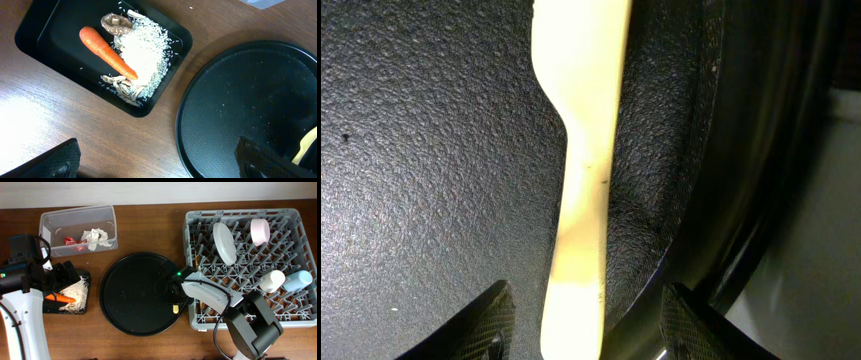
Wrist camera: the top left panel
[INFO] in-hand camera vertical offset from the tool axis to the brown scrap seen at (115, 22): 5 cm up.
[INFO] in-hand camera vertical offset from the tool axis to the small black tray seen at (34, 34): 3 cm up.
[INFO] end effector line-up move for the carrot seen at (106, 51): 10 cm left, 0 cm up.
